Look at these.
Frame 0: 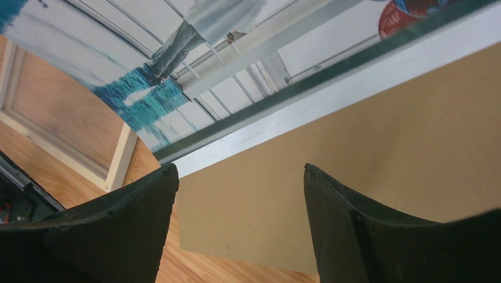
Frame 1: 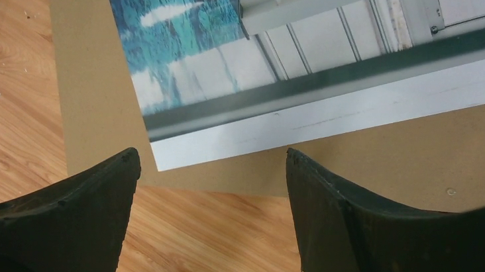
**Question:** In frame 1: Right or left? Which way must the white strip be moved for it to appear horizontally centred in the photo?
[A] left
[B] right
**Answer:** [A]

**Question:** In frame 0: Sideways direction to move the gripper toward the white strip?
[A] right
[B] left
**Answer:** [A]

